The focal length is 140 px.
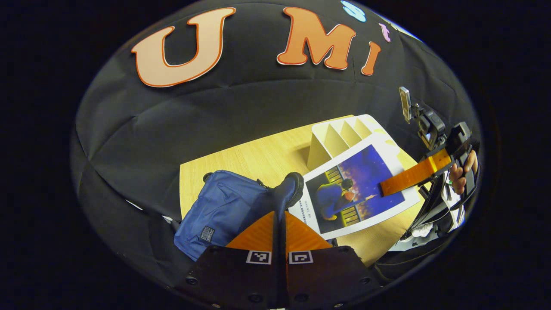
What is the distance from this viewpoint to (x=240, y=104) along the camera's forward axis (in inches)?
17.34

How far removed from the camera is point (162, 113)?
1.050 ft

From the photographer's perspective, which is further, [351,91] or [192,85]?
[351,91]

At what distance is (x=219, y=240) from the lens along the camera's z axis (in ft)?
0.782

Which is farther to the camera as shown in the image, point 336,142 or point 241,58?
point 336,142

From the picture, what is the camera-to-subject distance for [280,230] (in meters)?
0.104

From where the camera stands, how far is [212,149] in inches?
22.31

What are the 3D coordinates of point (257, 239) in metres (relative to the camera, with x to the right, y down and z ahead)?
(-0.013, 0.070, 0.088)

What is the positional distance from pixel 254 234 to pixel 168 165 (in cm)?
60.0

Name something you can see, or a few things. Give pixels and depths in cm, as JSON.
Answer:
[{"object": "blue schoolbag", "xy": [224, 210], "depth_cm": 29.5}]

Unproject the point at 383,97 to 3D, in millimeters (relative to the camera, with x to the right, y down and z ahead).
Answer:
(888, -563, 749)

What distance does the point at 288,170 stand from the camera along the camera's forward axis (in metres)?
0.523

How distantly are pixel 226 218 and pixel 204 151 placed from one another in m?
0.385

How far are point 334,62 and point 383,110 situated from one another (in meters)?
0.905

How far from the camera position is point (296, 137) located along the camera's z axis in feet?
2.150

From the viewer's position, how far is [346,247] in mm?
63

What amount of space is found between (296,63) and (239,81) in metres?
0.208

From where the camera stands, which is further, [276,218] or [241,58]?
[241,58]
